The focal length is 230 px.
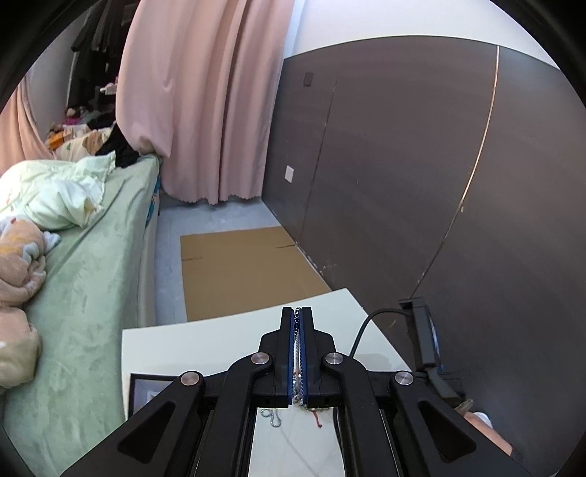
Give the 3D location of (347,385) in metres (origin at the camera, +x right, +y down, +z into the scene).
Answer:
(0.016, 0.041, 0.061)

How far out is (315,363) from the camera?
7.5 centimetres

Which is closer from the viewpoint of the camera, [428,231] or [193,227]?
[428,231]

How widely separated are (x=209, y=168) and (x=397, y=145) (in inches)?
45.07

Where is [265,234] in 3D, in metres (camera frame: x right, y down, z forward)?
(-0.180, -0.129, 1.374)

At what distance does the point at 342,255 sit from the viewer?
0.964m

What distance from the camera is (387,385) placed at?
65 millimetres

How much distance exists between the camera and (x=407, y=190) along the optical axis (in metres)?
0.628

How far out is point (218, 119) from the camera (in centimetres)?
113.8

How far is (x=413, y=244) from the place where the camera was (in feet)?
2.095

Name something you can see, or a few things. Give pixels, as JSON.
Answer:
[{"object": "silver chain", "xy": [299, 367]}]

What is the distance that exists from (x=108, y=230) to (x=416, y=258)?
36.01 inches

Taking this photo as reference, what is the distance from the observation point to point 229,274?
1039 millimetres

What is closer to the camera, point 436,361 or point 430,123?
point 436,361

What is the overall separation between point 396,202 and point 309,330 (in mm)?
698

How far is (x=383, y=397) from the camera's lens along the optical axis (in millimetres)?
60

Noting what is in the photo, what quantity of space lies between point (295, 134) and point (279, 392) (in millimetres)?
1333

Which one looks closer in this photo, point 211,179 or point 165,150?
point 165,150
